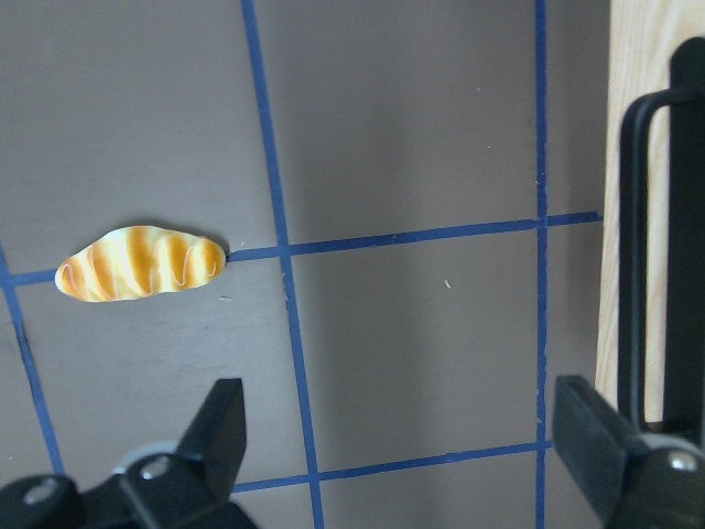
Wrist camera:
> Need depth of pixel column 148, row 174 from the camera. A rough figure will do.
Roughly 43 cm
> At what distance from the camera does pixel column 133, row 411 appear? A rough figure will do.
Roughly 49 cm
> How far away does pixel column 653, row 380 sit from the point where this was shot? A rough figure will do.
Roughly 30 cm
